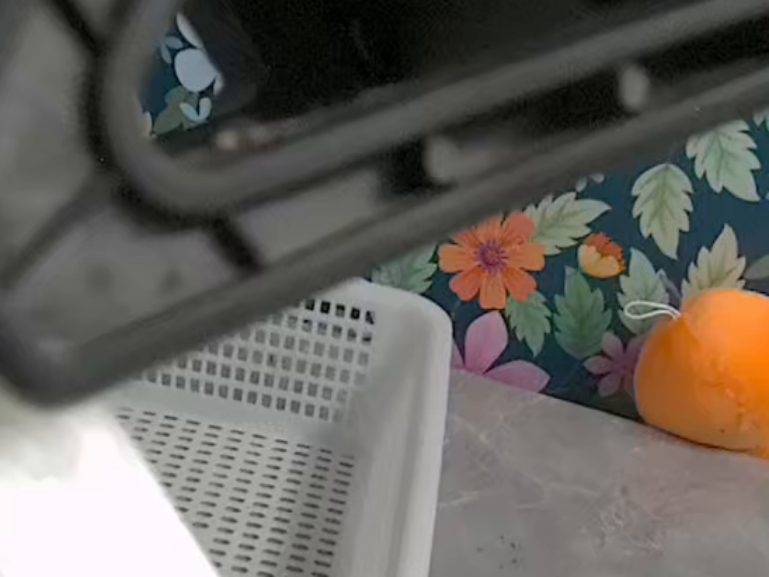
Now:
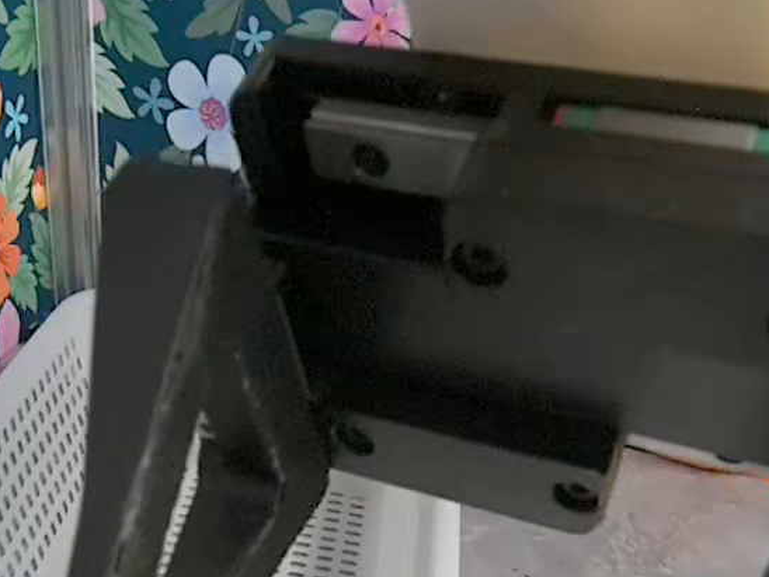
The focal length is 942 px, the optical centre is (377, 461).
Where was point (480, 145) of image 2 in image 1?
moved
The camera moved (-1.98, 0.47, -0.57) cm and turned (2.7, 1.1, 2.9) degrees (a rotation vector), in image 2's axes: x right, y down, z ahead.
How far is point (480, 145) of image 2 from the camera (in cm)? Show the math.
In image 1: it moved, so can't triangulate
Estimated depth ~ 11.8 cm
